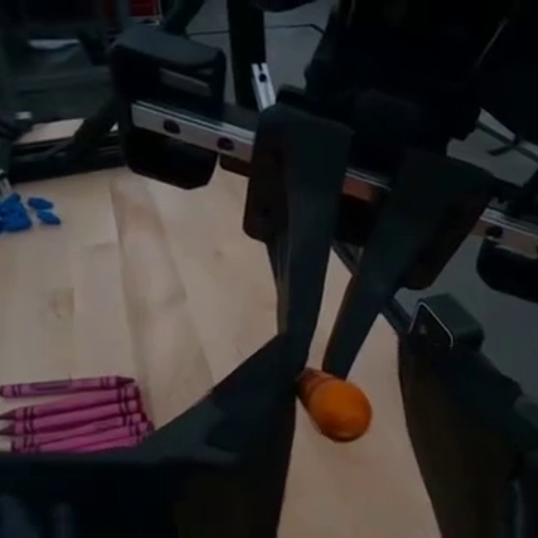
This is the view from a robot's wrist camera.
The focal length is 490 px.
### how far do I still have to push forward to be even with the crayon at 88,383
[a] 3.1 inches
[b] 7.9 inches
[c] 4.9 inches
[b] 7.9 inches

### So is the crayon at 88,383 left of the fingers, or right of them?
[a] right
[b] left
[b] left

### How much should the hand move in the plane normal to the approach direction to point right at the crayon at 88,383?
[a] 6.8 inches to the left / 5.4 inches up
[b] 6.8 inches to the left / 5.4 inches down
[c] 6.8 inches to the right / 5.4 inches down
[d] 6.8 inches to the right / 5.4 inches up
[b] 6.8 inches to the left / 5.4 inches down

